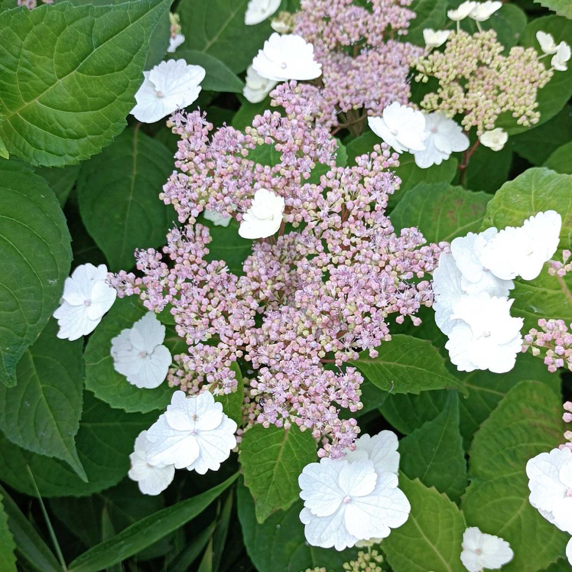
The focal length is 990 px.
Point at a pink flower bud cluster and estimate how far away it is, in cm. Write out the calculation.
Pixel: (285, 270)
Edges: (274, 93), (319, 453)
Apparent span = √((319 - 274)² + (453 - 93)²) = 363 px
Physical span ≈ 11.8 cm
Distance from the camera = focal length · physical span / apparent span = 990 · 11.8 / 363 = 32.2 cm
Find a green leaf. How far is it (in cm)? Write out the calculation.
Pixel: (125, 197)
Edges: (115, 270), (136, 127)
Apparent span = √((136 - 115)² + (270 - 127)²) = 145 px
Physical span ≈ 5.5 cm
Distance from the camera = focal length · physical span / apparent span = 990 · 5.5 / 145 = 37.6 cm
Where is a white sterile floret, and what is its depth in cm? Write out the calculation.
Pixel: (349, 502)
Edges: (300, 496), (410, 505)
Apparent span = √((410 - 300)² + (505 - 496)²) = 110 px
Physical span ≈ 3.5 cm
Distance from the camera = focal length · physical span / apparent span = 990 · 3.5 / 110 = 31.5 cm
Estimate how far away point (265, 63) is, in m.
0.352
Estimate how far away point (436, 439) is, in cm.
35.3
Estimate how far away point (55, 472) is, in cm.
38.1
